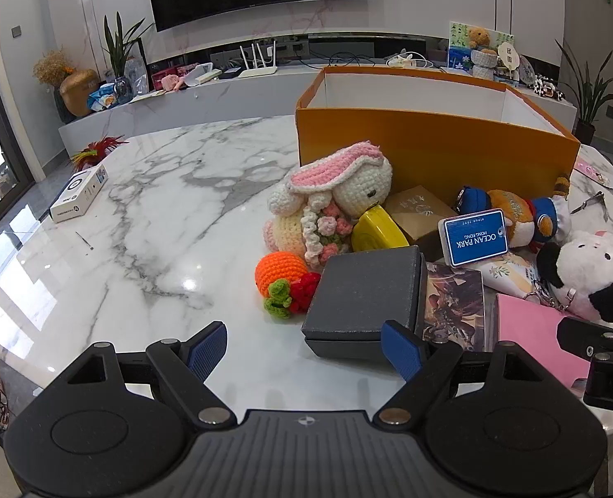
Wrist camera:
Could you tell me how far apart point (126, 375) and point (361, 280) really are?
1: 6.9 cm
2: 14.6 cm
3: 3.2 cm
=> 2
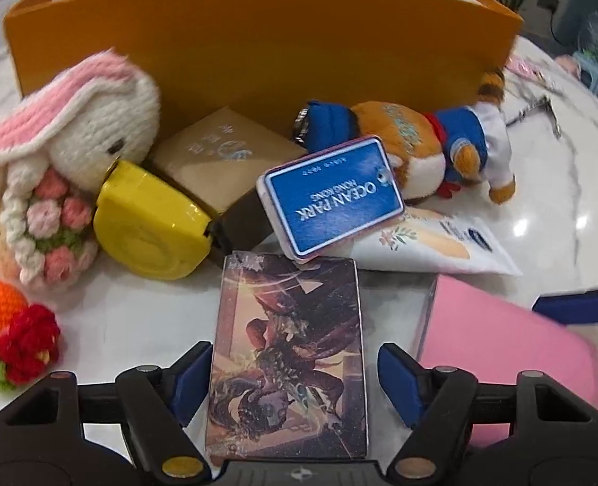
Could you tell me how far apart point (24, 174) and point (278, 182) really are?
1: 10.7 cm
2: 21.7 cm
=> 1
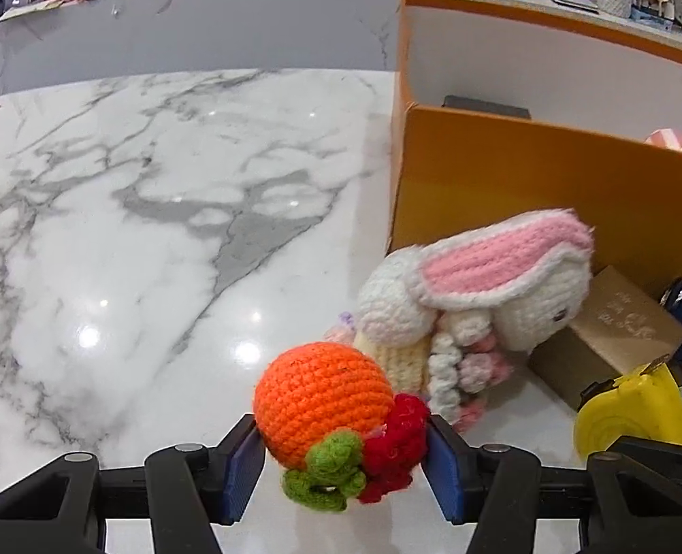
Could you tell me how far apart point (79, 405) and point (156, 228) really are?
1: 12.1 cm
2: 24.7 cm
=> 1
